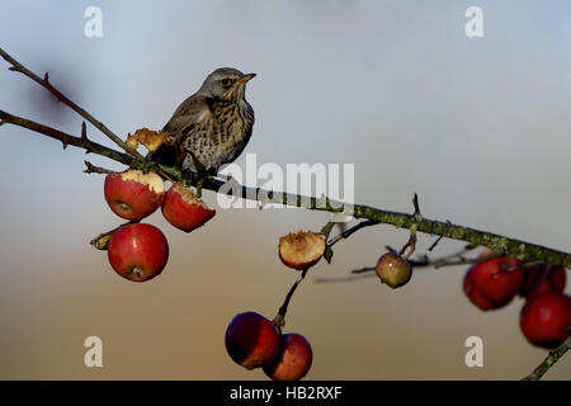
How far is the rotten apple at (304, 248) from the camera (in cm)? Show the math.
Endpoints: (278, 250), (325, 250)
True size ≈ 16.6 cm
Size in the image = 325 - 278 = 47 px
Focal length ≈ 630 px
Depth = focal length × true size / size in the image = 630 × 16.6 / 47 = 222.5 cm
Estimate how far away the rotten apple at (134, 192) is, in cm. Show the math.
Endpoints: (103, 194), (164, 194)
True size ≈ 20.9 cm
Size in the image = 164 - 103 = 61 px
Depth = focal length × true size / size in the image = 630 × 20.9 / 61 = 215.9 cm
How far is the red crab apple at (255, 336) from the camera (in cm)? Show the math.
Endpoints: (252, 311), (252, 369)
True size ≈ 22.2 cm
Size in the image = 369 - 311 = 58 px
Depth = focal length × true size / size in the image = 630 × 22.2 / 58 = 241.1 cm
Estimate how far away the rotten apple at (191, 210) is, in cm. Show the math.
Endpoints: (169, 188), (209, 221)
True size ≈ 18.4 cm
Size in the image = √((209 - 169)² + (221 - 188)²) = 52 px
Depth = focal length × true size / size in the image = 630 × 18.4 / 52 = 222.9 cm
